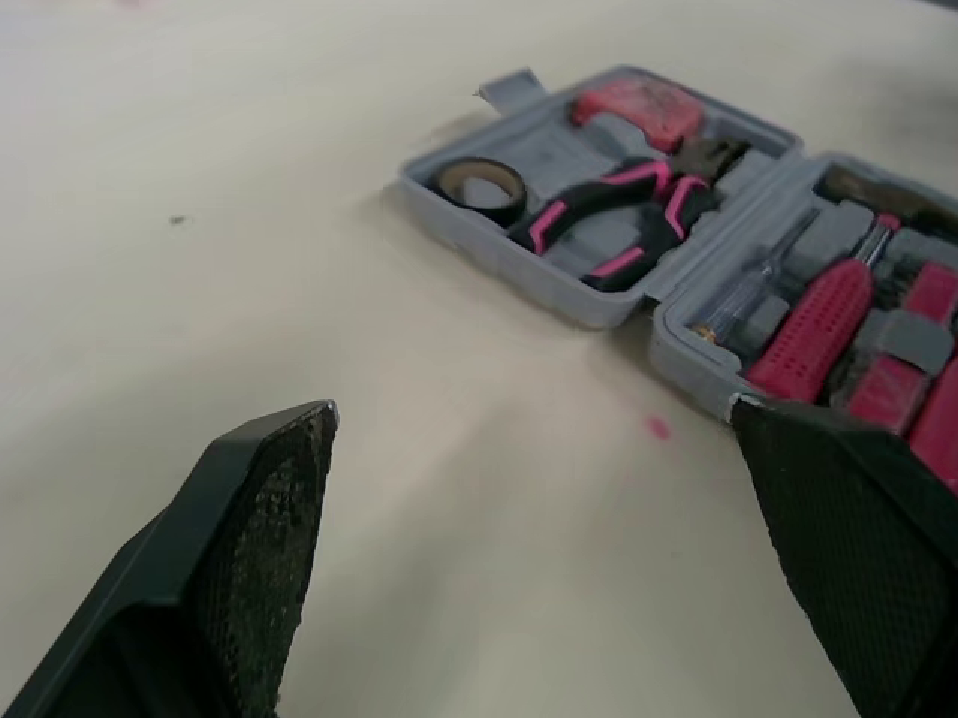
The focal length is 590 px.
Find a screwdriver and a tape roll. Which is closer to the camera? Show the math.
Screwdriver: at (794, 370), depth ≈ 19.5 cm
Tape roll: at (451, 178), depth ≈ 24.3 cm
Comparison: 19.5 < 24.3
Closer: screwdriver
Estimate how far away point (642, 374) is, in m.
0.203
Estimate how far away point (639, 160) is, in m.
0.266
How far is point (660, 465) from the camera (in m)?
0.180
